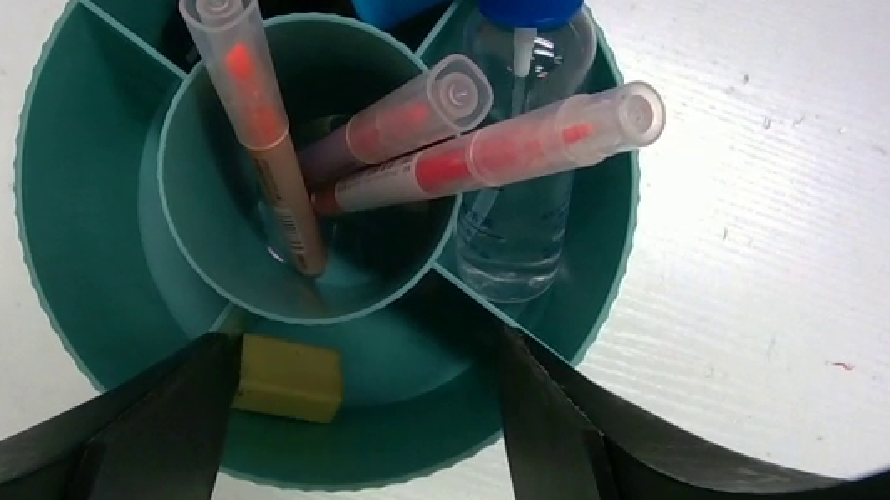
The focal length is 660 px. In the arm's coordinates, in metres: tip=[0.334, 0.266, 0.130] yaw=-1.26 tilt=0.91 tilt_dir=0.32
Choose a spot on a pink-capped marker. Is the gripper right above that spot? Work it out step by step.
Pink-capped marker: at (577, 131)
Where the gripper would land: (375, 325)
Offset right in the image ≈ 0.032 m
Offset up in the image ≈ 0.033 m
Image right, in the arm's axes = (cos(yaw), sin(yaw)) = (cos(-1.26), sin(-1.26)) = (0.306, -0.952)
Image up, in the arm's axes = (-sin(yaw), cos(yaw)) = (0.952, 0.306)
Move = offset right × image right + offset up × image up = 0.032 × (0.306, -0.952) + 0.033 × (0.952, 0.306) = (0.041, -0.020) m
New position = tip + move = (0.334, 0.266) + (0.041, -0.020) = (0.375, 0.246) m
Distance to move = √(0.041² + (-0.020)²) = 0.046 m
Lined up (within 0.02 m)? 0.046 ≥ 0.02, so no
